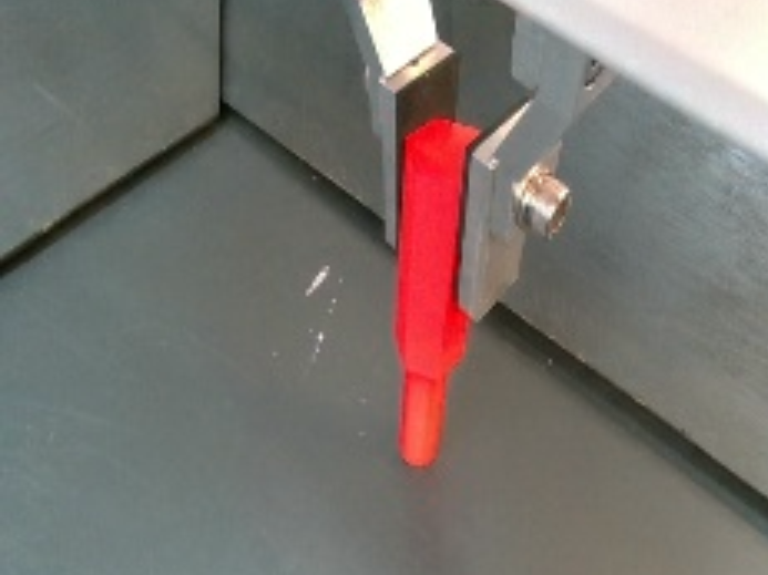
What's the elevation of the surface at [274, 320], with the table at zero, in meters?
0.000
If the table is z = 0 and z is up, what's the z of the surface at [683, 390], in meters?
0.018
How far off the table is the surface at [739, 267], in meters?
0.046
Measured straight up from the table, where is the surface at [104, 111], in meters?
0.025
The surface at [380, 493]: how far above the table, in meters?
0.000
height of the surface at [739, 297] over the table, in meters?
0.040
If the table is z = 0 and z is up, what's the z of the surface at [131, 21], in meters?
0.045
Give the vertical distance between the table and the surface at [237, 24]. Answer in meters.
0.033
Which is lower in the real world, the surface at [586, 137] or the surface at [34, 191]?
surface at [34, 191]
